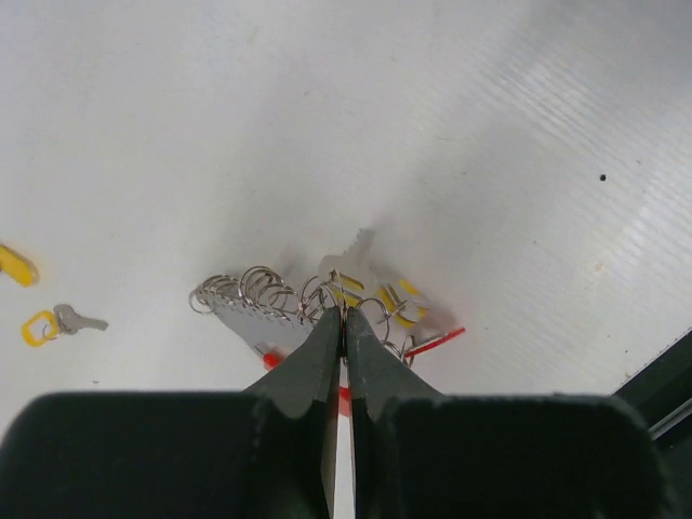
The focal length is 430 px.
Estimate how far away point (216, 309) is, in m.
0.280
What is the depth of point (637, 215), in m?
0.193
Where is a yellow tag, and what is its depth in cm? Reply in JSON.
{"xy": [49, 334], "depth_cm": 35.0}
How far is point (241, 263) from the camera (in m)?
0.270
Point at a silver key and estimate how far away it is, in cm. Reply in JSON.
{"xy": [70, 321], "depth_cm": 33.7}
